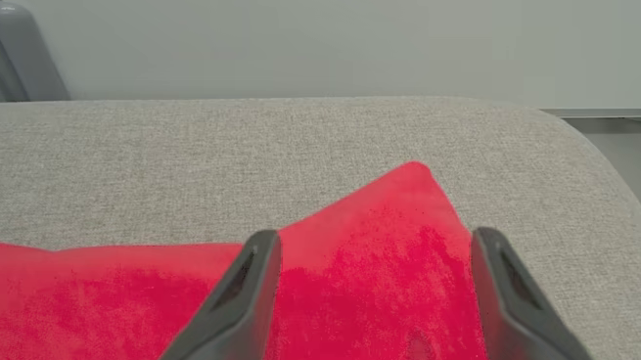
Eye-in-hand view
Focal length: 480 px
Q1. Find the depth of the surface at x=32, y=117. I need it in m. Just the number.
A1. 0.270

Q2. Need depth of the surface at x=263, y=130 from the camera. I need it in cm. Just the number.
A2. 27.2

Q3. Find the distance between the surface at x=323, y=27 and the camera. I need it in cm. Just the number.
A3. 57.9

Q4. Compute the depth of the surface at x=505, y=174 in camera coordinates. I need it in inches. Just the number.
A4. 10.1

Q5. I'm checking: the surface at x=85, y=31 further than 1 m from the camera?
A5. No.

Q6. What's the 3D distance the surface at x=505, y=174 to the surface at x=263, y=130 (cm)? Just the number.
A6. 13.5

